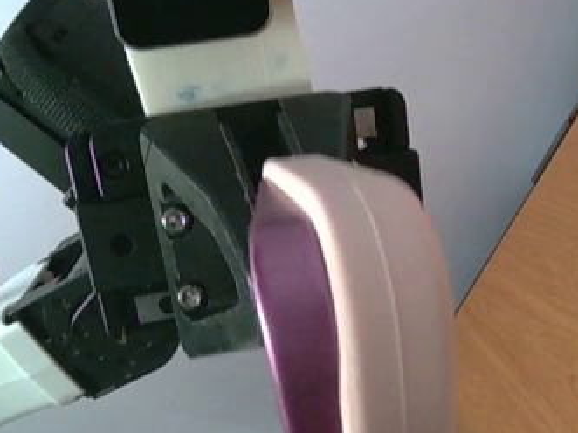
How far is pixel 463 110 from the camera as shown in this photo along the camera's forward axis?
0.673m

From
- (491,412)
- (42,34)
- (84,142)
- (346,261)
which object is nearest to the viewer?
(346,261)

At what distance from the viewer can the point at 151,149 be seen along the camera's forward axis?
0.175 m

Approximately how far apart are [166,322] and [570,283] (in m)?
0.370

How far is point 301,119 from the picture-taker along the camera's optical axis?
176mm

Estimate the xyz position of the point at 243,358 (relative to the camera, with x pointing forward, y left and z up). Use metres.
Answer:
(0.719, 0.048, -0.151)

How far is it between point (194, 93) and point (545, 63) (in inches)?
22.08

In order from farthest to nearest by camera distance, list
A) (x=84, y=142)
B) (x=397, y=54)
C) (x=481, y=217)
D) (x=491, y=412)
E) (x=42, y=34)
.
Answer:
(x=481, y=217)
(x=397, y=54)
(x=491, y=412)
(x=42, y=34)
(x=84, y=142)

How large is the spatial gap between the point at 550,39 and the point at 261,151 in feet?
1.844

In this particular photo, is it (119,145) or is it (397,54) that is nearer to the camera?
(119,145)

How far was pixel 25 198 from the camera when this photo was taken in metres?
0.653

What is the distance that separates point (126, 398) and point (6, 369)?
420mm

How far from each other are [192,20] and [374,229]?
0.438 feet

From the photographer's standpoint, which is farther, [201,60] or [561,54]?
[561,54]

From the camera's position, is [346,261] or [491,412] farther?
[491,412]

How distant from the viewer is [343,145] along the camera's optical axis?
16.5cm

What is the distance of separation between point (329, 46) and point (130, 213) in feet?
1.583

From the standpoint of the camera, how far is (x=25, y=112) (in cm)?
26.3

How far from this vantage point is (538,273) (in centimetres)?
53.6

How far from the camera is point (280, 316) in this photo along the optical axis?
0.067 meters

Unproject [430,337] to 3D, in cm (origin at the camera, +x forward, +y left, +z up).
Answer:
(6.5, -1.4, -1.2)

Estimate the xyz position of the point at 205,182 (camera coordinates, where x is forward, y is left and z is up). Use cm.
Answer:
(15.3, 1.8, 0.7)

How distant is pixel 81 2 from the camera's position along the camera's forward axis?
0.835 feet
